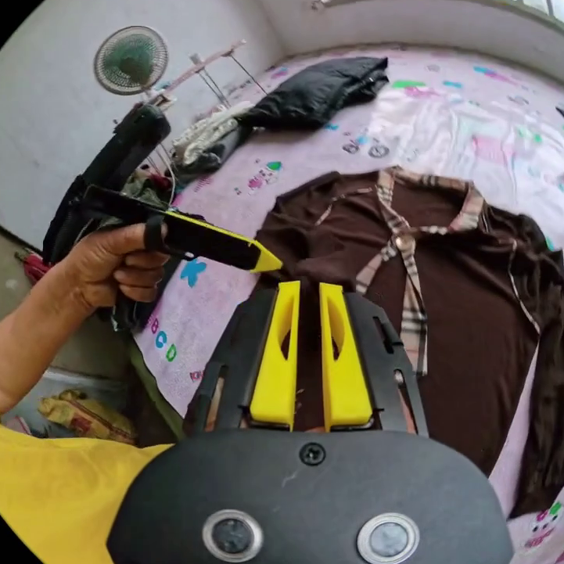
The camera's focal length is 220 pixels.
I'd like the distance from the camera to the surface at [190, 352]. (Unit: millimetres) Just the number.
538
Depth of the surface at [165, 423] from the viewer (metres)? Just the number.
0.502
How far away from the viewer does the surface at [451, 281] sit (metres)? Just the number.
0.324
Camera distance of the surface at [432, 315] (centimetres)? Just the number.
32.0
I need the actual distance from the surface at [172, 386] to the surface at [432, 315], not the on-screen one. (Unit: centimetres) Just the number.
63.6
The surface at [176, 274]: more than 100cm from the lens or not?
nope
